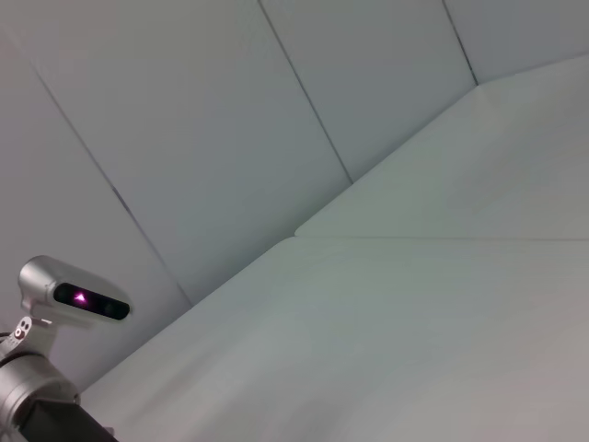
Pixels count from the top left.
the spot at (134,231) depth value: 907 millimetres.
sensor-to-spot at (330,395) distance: 505 millimetres.
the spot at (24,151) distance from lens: 817 millimetres.
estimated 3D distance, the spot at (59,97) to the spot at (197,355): 439 millimetres.
